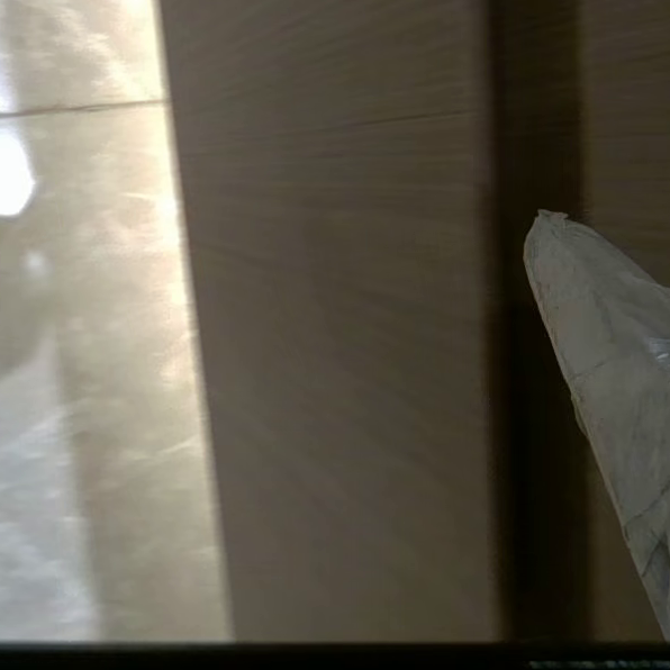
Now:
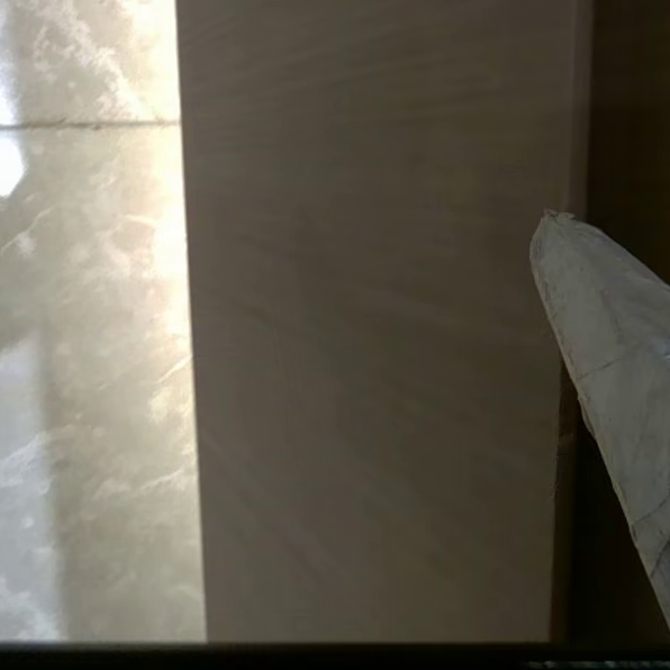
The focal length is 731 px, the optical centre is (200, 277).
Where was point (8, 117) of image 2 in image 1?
[7, 105]
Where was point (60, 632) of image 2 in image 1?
[90, 598]
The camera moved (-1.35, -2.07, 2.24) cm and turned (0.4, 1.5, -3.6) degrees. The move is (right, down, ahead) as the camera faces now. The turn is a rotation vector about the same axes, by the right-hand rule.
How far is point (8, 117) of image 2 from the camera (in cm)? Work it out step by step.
Match in image 1: (7, 105)
Lens distortion: small
With the camera's turn undone = (7, 105) rotated by (-0.4, -1.5, 3.6) degrees = (-2, 97)
Parallax in y = 97 - 117 = -20 px
Pixels from centre = 97 - 277 = -180 px
Depth = (focal length × move down - pixels from centre × move ahead) / parallax = (731 × (-2.07) - (-180) × 2.24) / (-20) = (-1513.17 - (-403.2)) / (-20) = -1109.97 / (-20) = 55.5 cm
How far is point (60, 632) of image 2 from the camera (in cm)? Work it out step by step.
Match in image 1: (90, 598)
Lens distortion: small
With the camera's turn undone = (90, 598) rotated by (-0.4, -1.5, 3.6) degrees = (50, 597)
Parallax in y = 597 - 632 = -35 px
Pixels from centre = 597 - 277 = 320 px
Depth = (focal length × move down - pixels from centre × move ahead) / parallax = (731 × (-2.07) - 320 × 2.24) / (-35) = (-1513.17 - 716.8) / (-35) = -2229.97 / (-35) = 63.7 cm
